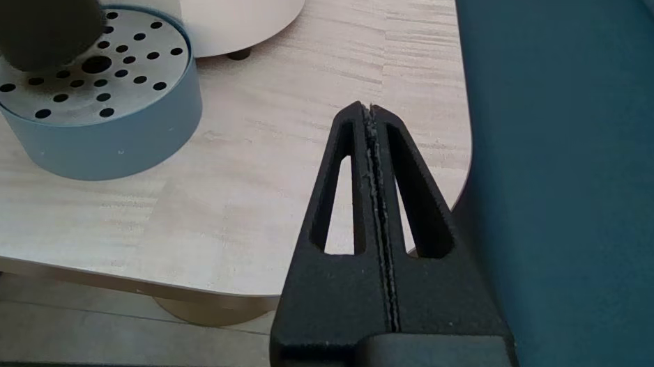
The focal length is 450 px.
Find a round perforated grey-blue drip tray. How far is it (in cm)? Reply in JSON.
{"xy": [104, 111], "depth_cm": 26.2}
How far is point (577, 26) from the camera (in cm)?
98.8
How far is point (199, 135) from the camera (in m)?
0.317
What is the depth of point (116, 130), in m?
0.260
